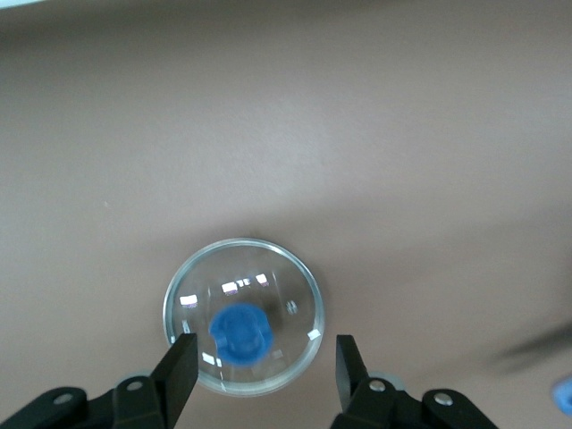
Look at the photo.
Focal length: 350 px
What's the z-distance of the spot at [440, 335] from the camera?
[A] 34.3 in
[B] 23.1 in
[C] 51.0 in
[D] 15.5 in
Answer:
[D]
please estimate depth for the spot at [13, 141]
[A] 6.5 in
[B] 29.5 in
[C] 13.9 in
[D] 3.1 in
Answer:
[C]
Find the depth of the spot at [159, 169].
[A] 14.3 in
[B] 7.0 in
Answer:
[A]
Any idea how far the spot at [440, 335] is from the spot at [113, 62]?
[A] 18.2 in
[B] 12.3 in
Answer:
[A]
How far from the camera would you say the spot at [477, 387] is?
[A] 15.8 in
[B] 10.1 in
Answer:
[A]
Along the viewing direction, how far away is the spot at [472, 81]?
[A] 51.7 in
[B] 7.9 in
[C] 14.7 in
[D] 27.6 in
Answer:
[C]
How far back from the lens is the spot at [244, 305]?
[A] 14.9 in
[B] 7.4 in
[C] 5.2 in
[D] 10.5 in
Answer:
[A]
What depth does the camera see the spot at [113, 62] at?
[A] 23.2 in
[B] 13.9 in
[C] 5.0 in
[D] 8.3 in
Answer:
[B]
